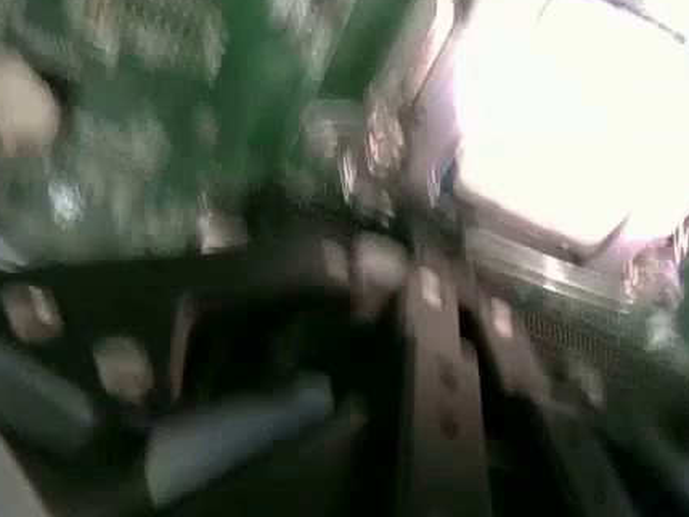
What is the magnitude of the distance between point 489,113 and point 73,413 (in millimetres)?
98

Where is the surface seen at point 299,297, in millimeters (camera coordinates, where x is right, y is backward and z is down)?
(-7, -101, 6)

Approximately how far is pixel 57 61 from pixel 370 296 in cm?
9.2

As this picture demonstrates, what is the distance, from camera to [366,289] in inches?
4.34

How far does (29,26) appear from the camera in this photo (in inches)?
5.57

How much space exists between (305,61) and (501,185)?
0.05 metres

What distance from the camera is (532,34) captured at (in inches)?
4.81

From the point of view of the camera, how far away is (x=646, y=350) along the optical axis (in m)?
0.17

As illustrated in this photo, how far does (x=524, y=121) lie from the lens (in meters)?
0.13

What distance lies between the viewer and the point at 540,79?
0.413ft

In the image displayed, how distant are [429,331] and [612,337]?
0.301ft

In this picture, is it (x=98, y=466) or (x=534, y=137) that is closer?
(x=98, y=466)

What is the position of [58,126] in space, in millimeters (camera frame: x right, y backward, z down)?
(-65, -148, -30)

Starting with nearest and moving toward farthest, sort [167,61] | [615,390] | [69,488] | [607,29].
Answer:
[69,488] → [607,29] → [167,61] → [615,390]

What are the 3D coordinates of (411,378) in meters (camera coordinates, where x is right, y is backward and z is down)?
(0.009, -0.086, 0.016)

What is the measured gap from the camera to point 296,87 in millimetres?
141

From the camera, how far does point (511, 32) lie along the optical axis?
0.12 m

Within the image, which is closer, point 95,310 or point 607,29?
point 95,310

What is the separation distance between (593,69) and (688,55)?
0.02 m

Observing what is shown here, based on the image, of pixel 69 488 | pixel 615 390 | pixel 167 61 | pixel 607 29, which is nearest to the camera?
pixel 69 488

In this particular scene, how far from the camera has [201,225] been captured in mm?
164

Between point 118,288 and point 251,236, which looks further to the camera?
point 251,236

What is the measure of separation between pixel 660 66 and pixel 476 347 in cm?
6.8
